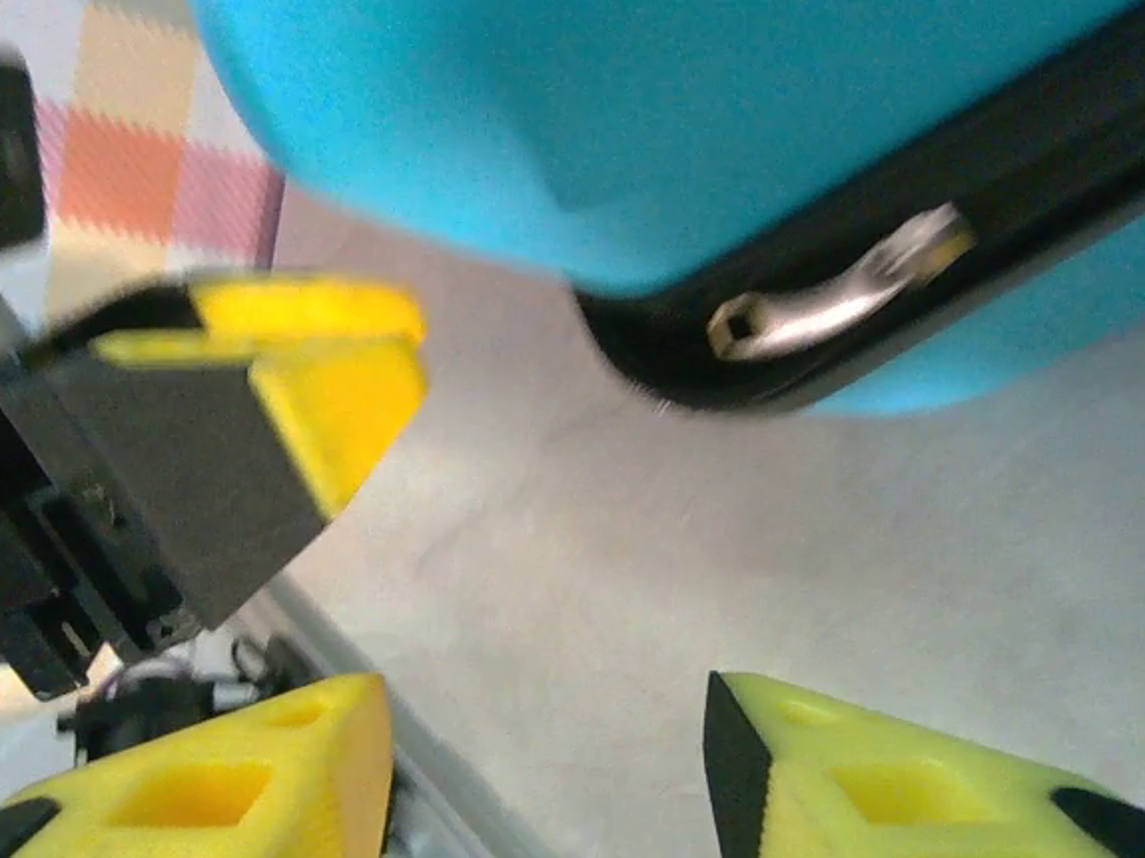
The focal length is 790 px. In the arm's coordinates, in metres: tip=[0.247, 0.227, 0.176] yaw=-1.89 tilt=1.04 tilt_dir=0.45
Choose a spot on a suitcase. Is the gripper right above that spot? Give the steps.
Suitcase: at (830, 174)
Where the gripper would land: (1055, 640)
Error right in the picture ≈ 0.023 m (measured in the arm's xy plane; from this camera angle, the point appears left of the landing spot)
Error up in the picture ≈ 0.072 m
Picture right, in the arm's axes = (cos(yaw), sin(yaw)) = (cos(-1.89), sin(-1.89)) = (-0.314, -0.949)
Picture up, in the arm's axes = (-sin(yaw), cos(yaw)) = (0.949, -0.314)
Move = error right * picture right + error up * picture up = 0.023 * (-0.314, -0.949) + 0.072 * (0.949, -0.314) = (0.061, -0.044) m
Target = tip + move = (0.247, 0.227) + (0.061, -0.044) = (0.308, 0.183) m
Length of the move = sqrt(0.061^2 + (-0.044)^2) = 0.075 m
Lined up (within 0.02 m)? 0.075 >= 0.02, so no
